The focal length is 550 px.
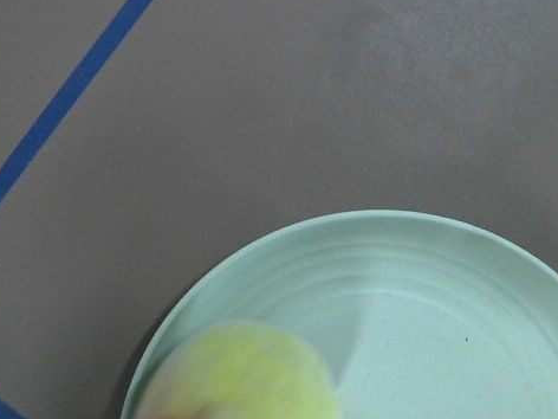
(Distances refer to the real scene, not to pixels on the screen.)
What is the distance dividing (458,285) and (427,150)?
0.066m

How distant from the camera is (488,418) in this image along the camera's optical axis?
0.270m

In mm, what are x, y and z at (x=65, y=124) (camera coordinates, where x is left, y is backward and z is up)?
(105, -262, 42)

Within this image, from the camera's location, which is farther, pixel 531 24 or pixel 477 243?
pixel 531 24

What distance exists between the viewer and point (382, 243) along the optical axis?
0.249 metres

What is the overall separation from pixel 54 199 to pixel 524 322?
9.10 inches

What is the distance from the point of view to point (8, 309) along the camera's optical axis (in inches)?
10.40

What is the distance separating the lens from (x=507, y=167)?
0.271 metres

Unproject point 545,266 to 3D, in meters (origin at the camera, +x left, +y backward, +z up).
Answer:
(-0.116, -0.245, -0.025)

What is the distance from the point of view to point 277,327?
261 millimetres

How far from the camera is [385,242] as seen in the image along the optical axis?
0.248m

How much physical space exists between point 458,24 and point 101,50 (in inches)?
6.91

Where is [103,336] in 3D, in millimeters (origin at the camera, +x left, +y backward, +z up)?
(86, -266, -63)

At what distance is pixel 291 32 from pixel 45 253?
6.41 inches

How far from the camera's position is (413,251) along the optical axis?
0.253m

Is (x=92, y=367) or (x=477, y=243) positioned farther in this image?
(x=92, y=367)

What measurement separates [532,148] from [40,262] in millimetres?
247

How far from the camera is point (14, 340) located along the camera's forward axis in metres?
0.265

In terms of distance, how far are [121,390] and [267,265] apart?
0.322 feet

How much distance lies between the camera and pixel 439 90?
269 millimetres
